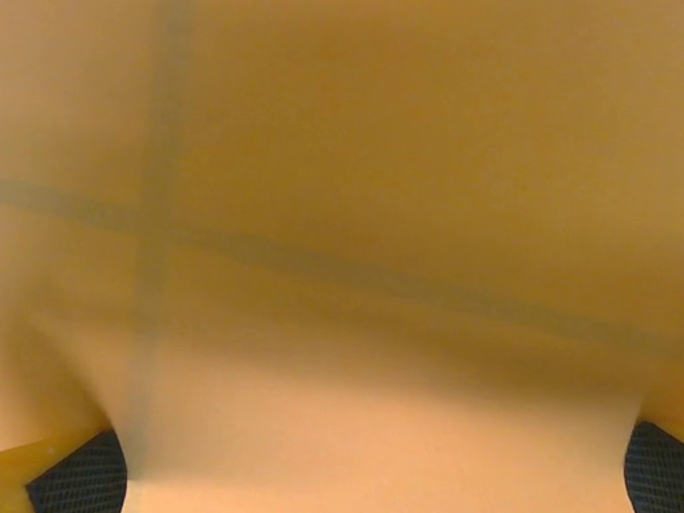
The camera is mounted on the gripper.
[request] the depth at the paper at 376,173?
[A] 336 millimeters [B] 70 millimeters [C] 118 millimeters [D] 199 millimeters
[reply] [B]
[request] What is the distance between the camera and the spot at pixel 390,339?
[A] 230 millimeters [B] 138 millimeters [C] 83 millimeters
[reply] [C]
[request] please estimate depth for the spot at pixel 354,89
[A] 65 millimeters [B] 31 millimeters
[reply] [A]
[request] Please give distance of the spot at pixel 424,267 from the spot at pixel 390,339.
[reply] 14 millimeters
[request] dist the paper at 376,173 to the spot at pixel 528,231?
[A] 13 millimeters [B] 23 millimeters
[reply] [B]
[request] Measure the spot at pixel 354,89 to the spot at pixel 288,190, straight line.
[reply] 16 millimeters
[request] Next, the distance between the spot at pixel 423,498 and the spot at pixel 101,296.
[A] 69 millimeters [B] 37 millimeters [C] 127 millimeters [D] 234 millimeters
[reply] [A]
[request] Tell me the distance from the viewpoint to the spot at pixel 288,190.
[A] 32 millimeters [B] 48 millimeters [C] 22 millimeters [D] 72 millimeters
[reply] [D]
